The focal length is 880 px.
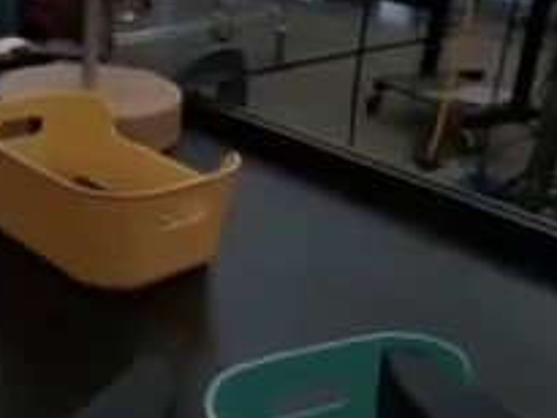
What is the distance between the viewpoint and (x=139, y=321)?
42.5 cm

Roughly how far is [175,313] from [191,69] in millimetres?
353

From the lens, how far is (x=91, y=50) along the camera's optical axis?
64.2 cm

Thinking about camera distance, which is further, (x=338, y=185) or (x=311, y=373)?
(x=338, y=185)

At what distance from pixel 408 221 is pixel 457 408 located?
49.8 centimetres

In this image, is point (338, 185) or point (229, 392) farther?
point (338, 185)

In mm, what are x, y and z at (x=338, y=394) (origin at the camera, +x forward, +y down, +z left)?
(316, 66, -20)

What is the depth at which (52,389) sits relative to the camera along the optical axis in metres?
0.364

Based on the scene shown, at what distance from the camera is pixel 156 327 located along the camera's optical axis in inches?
16.62

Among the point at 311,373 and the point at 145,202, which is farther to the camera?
the point at 145,202

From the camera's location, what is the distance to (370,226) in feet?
1.862

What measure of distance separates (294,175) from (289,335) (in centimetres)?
21.8

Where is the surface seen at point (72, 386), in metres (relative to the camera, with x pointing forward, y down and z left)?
(0.368, 0.076, 0.088)

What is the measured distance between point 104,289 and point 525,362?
0.684 ft

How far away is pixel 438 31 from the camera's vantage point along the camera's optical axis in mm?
3547

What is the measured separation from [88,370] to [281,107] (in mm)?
3193

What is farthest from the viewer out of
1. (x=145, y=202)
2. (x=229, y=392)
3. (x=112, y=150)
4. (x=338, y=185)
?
(x=338, y=185)

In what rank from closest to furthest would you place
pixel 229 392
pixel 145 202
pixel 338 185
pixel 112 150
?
1. pixel 229 392
2. pixel 145 202
3. pixel 112 150
4. pixel 338 185

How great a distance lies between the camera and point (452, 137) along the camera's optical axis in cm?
324.8

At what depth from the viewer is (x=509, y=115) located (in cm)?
327.9

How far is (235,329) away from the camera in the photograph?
1.410 ft

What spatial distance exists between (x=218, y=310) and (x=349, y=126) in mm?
3011

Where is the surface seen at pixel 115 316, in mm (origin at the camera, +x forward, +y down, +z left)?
(425, 52, 80)
